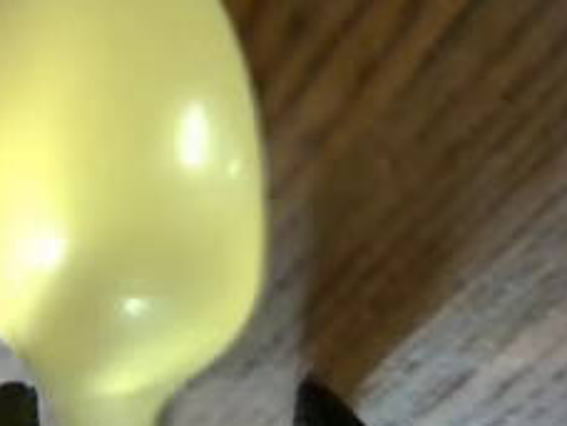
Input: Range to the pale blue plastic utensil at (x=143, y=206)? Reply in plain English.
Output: I don't see the pale blue plastic utensil anywhere in the frame.
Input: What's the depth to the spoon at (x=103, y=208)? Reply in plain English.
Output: Relative to the camera, the spoon at (x=103, y=208) sits at a depth of 7.3 centimetres.
